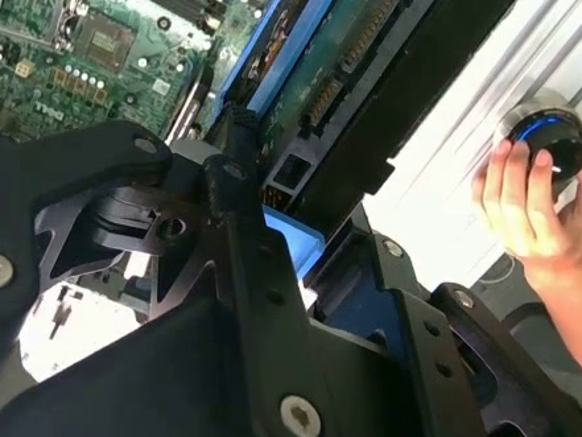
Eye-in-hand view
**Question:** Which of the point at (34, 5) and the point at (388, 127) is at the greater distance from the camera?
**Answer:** the point at (34, 5)

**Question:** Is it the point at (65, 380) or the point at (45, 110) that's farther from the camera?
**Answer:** the point at (45, 110)

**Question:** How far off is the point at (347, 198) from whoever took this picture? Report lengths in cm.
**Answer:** 12.6 cm

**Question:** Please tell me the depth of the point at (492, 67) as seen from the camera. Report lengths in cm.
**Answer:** 46.2 cm

